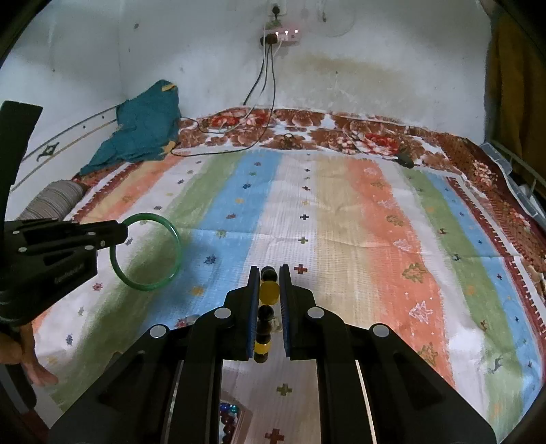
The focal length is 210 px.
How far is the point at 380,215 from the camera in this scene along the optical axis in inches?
15.51

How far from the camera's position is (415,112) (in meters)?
0.717

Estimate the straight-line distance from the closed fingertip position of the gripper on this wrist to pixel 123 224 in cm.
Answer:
14.4

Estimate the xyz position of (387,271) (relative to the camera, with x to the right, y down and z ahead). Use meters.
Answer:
(0.181, 0.075, 0.289)

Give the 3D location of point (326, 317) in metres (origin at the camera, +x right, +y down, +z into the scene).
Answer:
(0.021, 0.036, 0.073)

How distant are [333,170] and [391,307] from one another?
41.0 centimetres

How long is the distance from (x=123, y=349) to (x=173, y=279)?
0.138m

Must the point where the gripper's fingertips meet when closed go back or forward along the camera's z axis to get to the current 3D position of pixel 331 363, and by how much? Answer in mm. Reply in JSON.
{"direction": "back", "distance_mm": 79}

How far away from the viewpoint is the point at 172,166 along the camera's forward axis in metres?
0.613

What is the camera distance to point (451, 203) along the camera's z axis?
44.2cm

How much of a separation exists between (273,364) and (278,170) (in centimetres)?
46.7

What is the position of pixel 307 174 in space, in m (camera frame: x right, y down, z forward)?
(0.093, -0.130, 0.537)

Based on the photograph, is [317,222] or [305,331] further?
[317,222]

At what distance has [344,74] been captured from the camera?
710mm

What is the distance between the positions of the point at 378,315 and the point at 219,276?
0.232 m

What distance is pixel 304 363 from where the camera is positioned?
19.6cm

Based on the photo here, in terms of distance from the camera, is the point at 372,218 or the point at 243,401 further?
the point at 372,218

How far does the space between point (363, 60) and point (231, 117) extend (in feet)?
2.203

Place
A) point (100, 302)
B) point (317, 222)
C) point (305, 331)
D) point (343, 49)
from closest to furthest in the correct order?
point (305, 331) < point (100, 302) < point (317, 222) < point (343, 49)

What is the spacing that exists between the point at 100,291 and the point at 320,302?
0.353 m

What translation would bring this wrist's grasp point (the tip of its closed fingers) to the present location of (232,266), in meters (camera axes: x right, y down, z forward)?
(-0.063, 0.029, 0.184)

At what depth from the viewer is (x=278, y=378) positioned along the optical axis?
18.3 centimetres

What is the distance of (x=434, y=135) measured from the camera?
2.293 feet

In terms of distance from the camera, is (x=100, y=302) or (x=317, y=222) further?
(x=317, y=222)

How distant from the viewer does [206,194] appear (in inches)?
18.63

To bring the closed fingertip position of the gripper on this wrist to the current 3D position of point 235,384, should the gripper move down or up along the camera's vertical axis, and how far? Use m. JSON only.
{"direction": "down", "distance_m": 0.140}

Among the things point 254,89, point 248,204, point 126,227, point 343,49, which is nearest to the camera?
point 126,227
